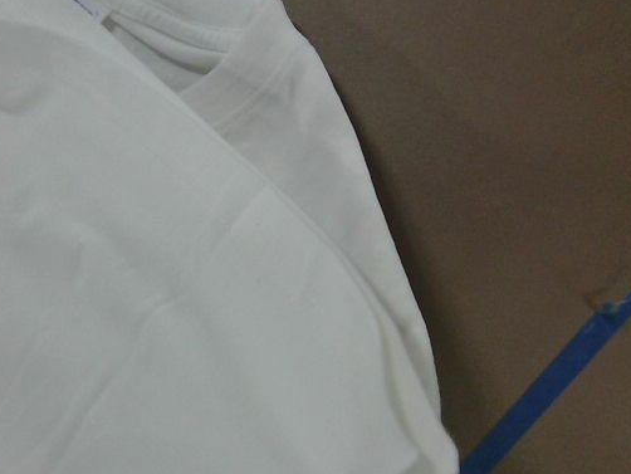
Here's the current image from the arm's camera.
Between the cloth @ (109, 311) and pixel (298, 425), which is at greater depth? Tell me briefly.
The cloth @ (109, 311), by depth.
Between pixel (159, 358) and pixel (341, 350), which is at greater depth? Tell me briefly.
Pixel (159, 358), by depth.
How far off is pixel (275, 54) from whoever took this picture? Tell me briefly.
242 millimetres.
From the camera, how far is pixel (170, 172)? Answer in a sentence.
Pixel (170, 172) sits about 246 millimetres away.
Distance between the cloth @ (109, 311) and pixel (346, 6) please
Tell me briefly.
~165 millimetres
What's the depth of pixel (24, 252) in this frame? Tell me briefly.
Roughly 270 millimetres from the viewpoint.
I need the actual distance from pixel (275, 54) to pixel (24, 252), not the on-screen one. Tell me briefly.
About 146 millimetres, straight-line.
